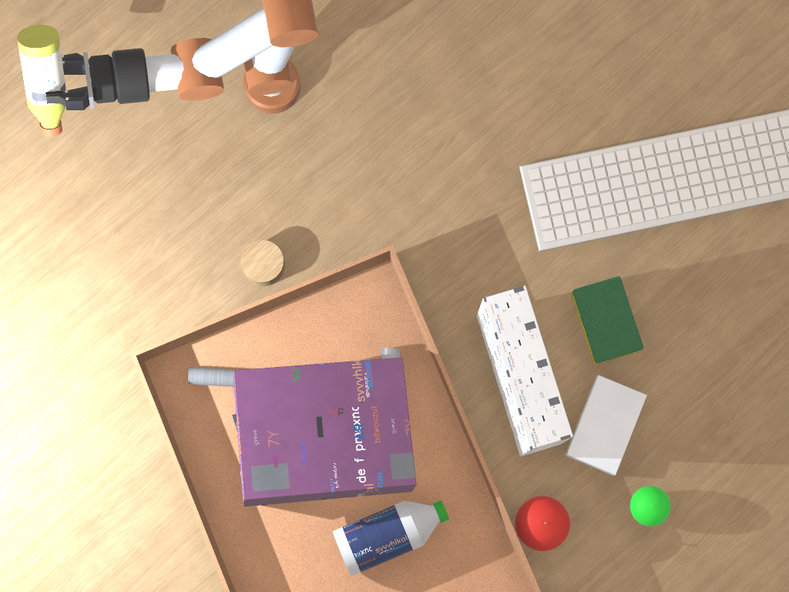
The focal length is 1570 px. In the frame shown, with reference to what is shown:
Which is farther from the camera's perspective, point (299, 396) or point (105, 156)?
point (105, 156)

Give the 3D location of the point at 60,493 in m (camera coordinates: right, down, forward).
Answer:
(-0.479, 0.284, 2.252)

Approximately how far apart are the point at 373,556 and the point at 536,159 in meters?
0.632

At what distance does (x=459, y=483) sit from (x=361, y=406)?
0.207 metres

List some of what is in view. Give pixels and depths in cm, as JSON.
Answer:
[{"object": "cylinder", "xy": [263, 263], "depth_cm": 226.7}, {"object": "sponge", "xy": [606, 320], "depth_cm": 226.0}]

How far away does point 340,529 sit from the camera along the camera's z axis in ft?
7.205

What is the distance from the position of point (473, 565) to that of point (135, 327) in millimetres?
598

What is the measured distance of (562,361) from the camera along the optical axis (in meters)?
2.281

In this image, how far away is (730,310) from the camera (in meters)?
2.292

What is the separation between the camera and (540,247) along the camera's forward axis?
7.522 feet

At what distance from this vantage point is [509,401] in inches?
85.70

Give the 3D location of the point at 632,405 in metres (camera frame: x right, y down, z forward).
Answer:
(0.340, 0.156, 2.242)

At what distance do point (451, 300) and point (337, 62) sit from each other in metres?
0.398

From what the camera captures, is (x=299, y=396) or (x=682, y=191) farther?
(x=682, y=191)

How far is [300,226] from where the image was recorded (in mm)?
2312

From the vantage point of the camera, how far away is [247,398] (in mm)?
2138

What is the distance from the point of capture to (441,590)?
7.306 ft
